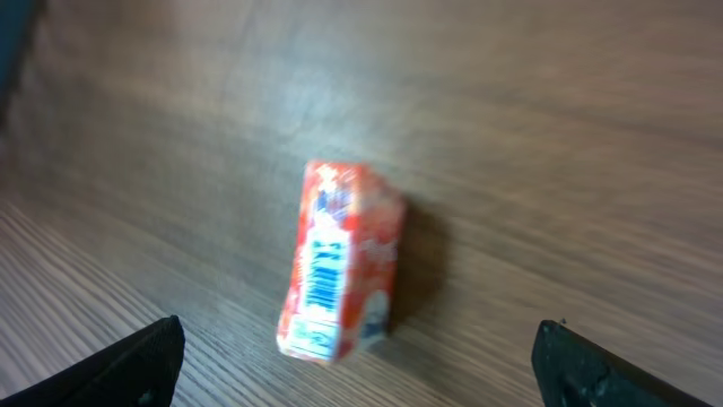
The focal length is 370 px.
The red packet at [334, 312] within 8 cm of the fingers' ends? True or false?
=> True.
